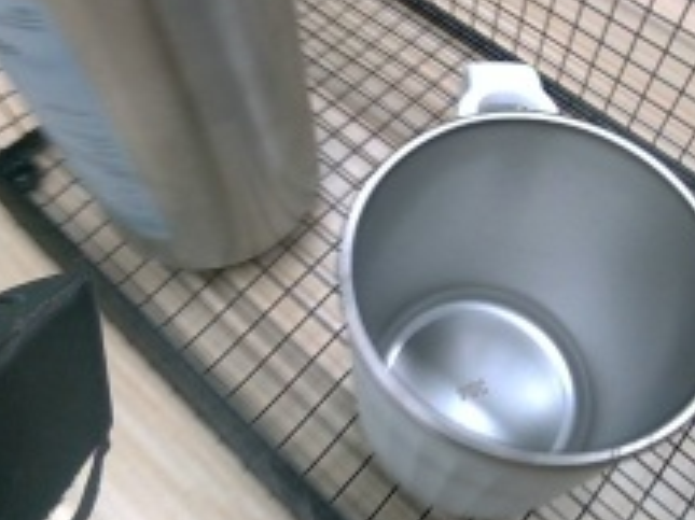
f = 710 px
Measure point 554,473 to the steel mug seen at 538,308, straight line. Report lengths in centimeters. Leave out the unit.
10.7
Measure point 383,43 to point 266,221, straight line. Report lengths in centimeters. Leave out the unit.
13.2
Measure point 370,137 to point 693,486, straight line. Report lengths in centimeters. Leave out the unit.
18.6
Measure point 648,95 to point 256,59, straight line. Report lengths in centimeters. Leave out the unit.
20.6
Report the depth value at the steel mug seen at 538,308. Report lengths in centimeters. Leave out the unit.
23.6
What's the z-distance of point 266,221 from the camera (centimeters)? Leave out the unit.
25.2
